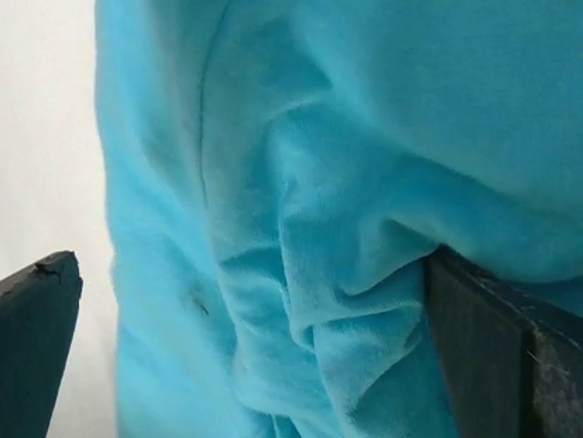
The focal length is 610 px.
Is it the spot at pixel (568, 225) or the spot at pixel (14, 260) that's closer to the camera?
the spot at pixel (568, 225)

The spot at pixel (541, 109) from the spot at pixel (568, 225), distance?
2.3 centimetres

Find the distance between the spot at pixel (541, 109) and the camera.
11.3 centimetres

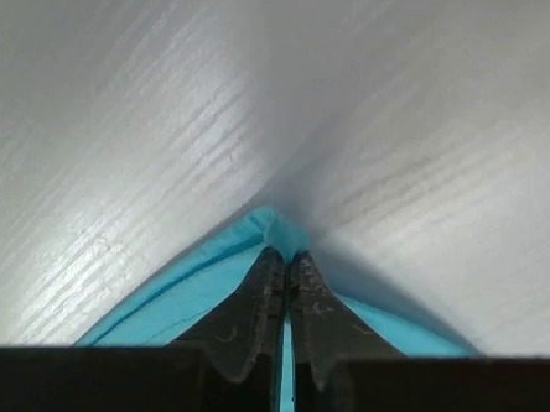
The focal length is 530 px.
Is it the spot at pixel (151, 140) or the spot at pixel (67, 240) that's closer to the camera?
the spot at pixel (151, 140)

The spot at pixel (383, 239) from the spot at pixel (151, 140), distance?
7.2 centimetres

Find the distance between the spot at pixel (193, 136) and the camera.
14.3 centimetres

